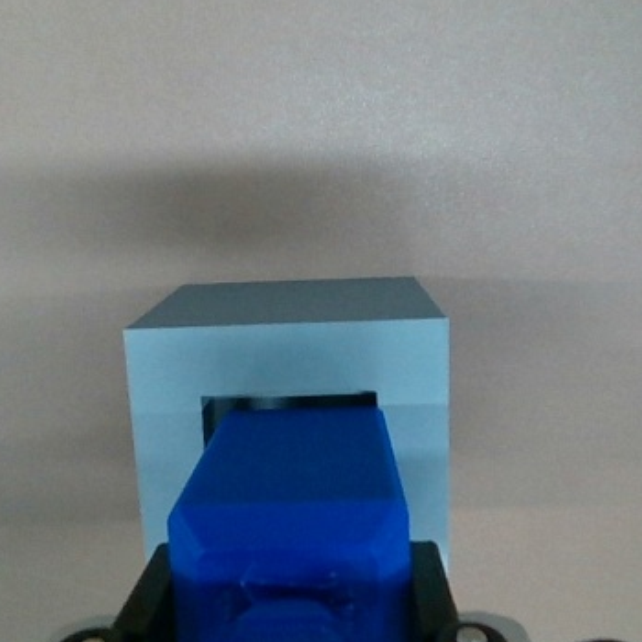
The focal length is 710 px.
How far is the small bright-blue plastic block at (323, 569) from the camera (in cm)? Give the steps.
Physical span: about 4.3 cm
Edges: (174, 576), (409, 566)
Span in pixels = sqrt((409 - 174)^2 + (576 - 566)^2) = 235 px
Distance from the camera = focal length * physical span / span in pixels = 710 * 4.3 / 235 = 13.0 cm
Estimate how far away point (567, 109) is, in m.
0.263
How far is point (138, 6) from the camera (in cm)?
25.4
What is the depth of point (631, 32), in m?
0.259
